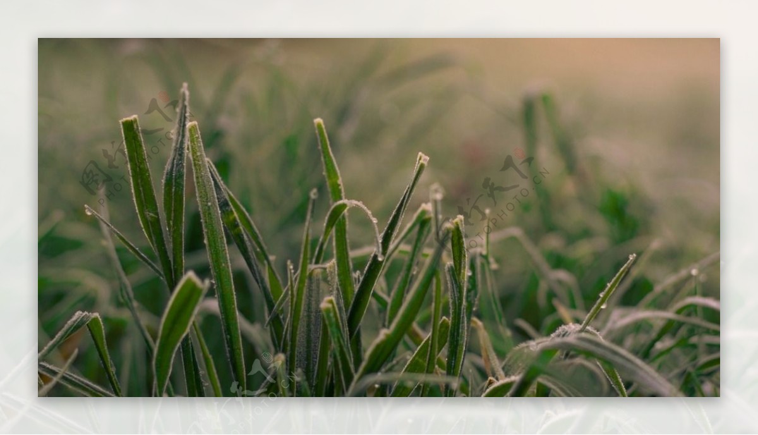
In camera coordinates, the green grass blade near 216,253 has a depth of 12.2 inches.
